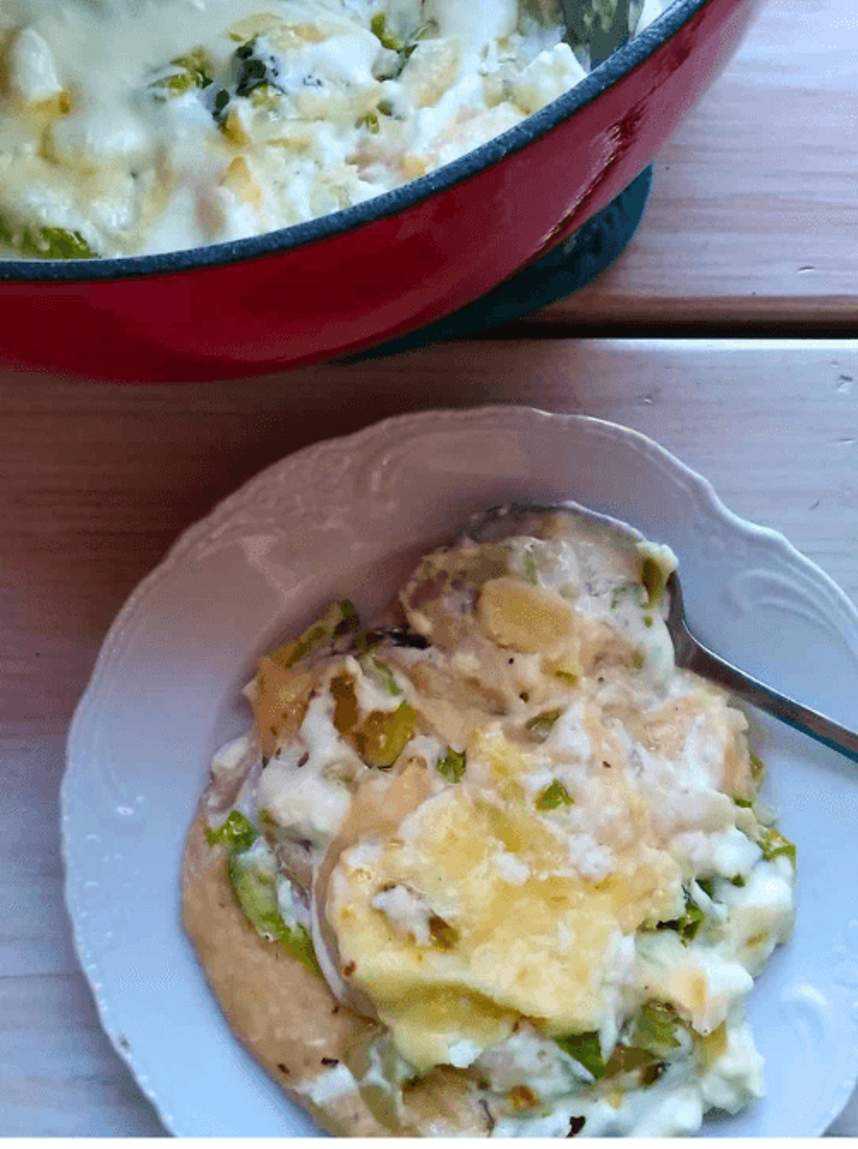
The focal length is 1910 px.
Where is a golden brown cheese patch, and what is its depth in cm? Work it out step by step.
Pixel: (486, 925)
Endpoints: (338, 938), (671, 904)
Apparent span = sqrt((671 - 338)^2 + (938 - 904)^2) = 335 px
True span ≈ 8.8 cm
Distance from the camera = focal length * true span / apparent span = 1910 * 8.8 / 335 = 50.2 cm
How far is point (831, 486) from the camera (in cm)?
55.2
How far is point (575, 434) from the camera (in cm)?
53.7
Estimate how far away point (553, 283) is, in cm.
53.9
